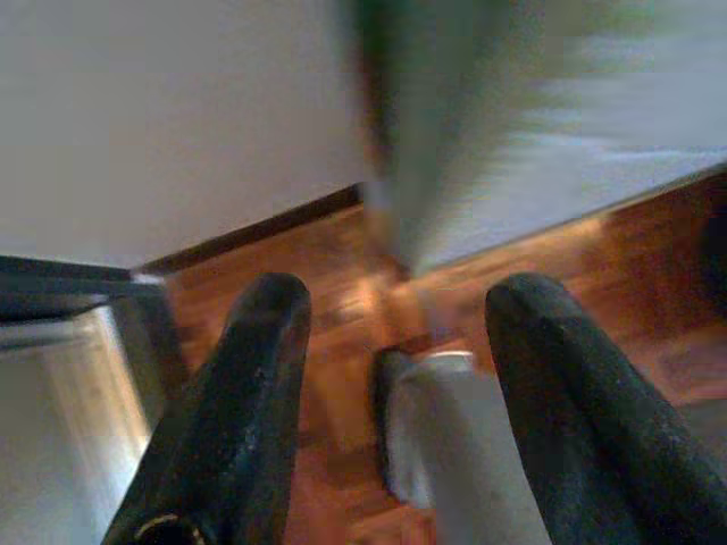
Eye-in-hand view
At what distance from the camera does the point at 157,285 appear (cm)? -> roughly 63.3 centimeters
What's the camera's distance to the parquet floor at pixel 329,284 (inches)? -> roughly 26.3 inches
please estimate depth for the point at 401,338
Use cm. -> roughly 66.7 centimeters
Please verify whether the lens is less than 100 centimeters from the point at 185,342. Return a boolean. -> true
